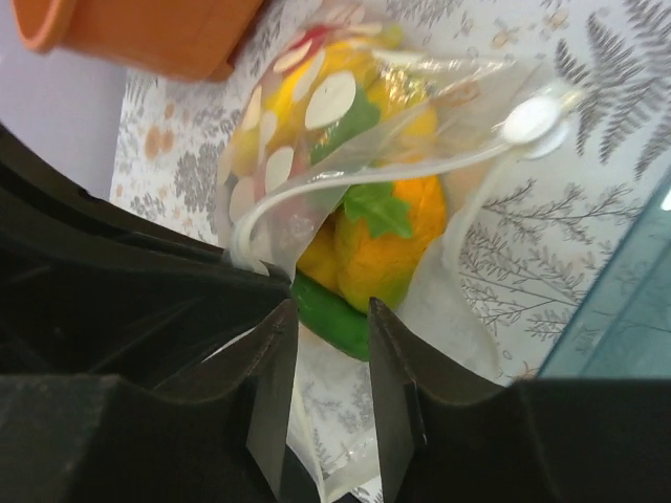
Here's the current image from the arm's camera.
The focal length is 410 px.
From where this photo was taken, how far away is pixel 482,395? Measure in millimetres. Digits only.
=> 69
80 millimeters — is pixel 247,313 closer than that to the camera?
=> No.
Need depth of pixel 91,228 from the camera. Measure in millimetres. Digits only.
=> 132
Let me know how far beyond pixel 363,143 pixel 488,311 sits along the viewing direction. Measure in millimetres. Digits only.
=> 104
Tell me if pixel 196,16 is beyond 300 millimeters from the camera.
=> Yes.
